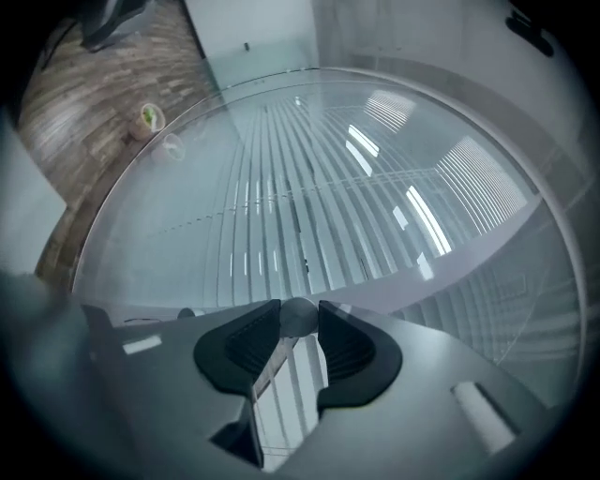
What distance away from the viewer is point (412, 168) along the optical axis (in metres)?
0.207

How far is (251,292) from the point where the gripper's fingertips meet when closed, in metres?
0.069

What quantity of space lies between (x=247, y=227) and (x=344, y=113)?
0.444 meters

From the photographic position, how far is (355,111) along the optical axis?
347 millimetres

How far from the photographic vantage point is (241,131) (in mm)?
366

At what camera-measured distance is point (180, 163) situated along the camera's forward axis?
1.116 ft

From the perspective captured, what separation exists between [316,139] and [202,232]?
0.301m

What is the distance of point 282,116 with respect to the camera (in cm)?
37.6

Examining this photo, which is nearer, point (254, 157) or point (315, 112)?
point (254, 157)

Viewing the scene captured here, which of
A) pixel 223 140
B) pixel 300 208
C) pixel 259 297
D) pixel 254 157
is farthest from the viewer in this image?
pixel 223 140

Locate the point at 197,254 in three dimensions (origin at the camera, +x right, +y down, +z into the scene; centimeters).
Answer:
(-15.5, 2.7, 18.5)

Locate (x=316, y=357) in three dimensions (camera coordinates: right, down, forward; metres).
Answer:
(0.016, 0.122, 0.116)

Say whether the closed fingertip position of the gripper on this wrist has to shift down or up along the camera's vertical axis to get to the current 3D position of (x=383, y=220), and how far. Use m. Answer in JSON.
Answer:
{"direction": "up", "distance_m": 0.074}

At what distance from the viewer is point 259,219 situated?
19.9 centimetres

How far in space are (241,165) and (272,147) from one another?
8.2 cm

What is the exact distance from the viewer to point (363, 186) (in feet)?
0.660

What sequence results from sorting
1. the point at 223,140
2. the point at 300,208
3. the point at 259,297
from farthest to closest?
the point at 223,140 > the point at 300,208 > the point at 259,297

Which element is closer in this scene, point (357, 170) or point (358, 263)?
point (358, 263)

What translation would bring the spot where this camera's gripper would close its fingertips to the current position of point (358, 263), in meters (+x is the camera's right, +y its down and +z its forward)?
(0.073, -0.022, 0.046)

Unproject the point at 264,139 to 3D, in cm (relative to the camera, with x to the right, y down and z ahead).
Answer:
(-9.1, -25.0, 31.4)

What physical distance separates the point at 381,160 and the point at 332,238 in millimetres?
190

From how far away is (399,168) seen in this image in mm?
210

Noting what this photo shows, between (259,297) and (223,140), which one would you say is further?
(223,140)

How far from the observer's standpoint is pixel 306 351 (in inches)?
4.73

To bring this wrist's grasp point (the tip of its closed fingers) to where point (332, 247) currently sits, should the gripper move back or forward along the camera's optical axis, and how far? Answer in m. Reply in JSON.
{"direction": "forward", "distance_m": 0.058}

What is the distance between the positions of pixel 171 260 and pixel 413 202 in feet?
1.288

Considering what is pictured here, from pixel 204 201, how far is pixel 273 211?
15.0cm
